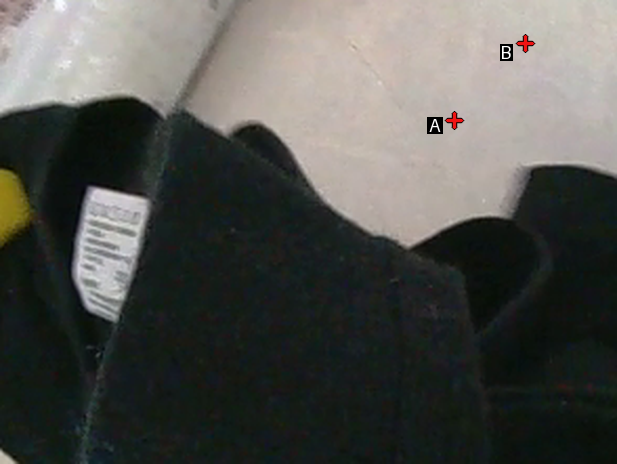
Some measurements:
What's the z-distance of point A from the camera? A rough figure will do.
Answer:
Somewhere near 37 cm.
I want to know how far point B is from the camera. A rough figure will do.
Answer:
Estimated at 36 cm.
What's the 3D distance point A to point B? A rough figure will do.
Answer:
About 5 cm, straight-line.
